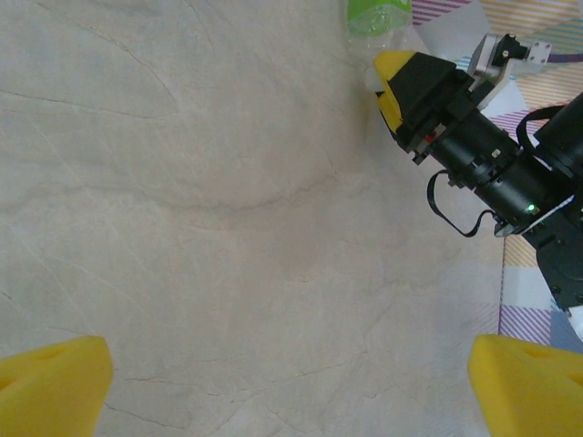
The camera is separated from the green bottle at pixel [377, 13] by 34.0 cm.
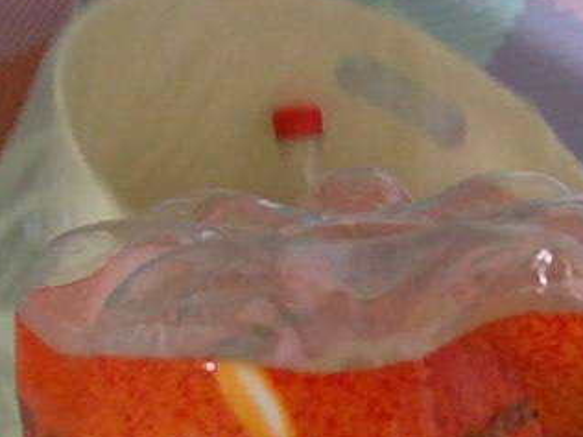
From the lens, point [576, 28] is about 42.6 cm away.
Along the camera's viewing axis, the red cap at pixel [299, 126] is 43.5 cm out.
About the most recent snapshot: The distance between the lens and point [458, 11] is 45.3 cm.
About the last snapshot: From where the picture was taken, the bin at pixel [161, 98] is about 40.0 cm away.
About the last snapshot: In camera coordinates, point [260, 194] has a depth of 47.7 cm.
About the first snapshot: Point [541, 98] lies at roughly 57.6 cm from the camera.
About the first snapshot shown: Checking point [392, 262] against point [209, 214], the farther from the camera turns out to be point [392, 262].
